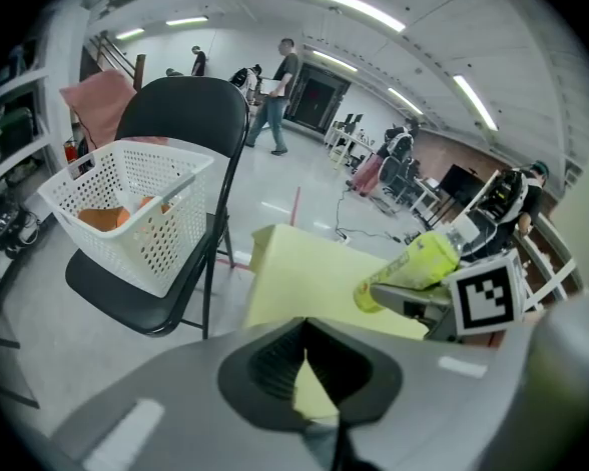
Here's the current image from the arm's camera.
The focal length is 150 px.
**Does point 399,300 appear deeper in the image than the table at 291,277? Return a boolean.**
false

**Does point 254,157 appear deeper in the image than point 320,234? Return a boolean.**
true

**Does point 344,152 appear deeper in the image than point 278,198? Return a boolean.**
true

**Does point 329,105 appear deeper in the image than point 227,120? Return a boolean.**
true

